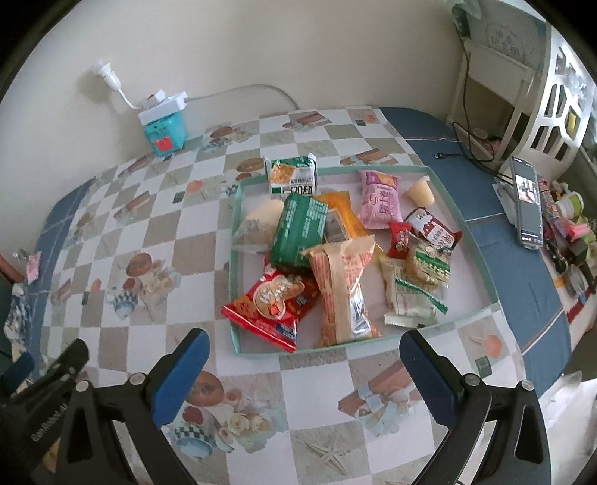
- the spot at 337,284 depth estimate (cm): 18
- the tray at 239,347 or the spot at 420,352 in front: spot at 420,352
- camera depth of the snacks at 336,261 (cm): 19
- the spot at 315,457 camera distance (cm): 16
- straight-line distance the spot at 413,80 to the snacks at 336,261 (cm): 58
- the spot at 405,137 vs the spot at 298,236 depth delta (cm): 18
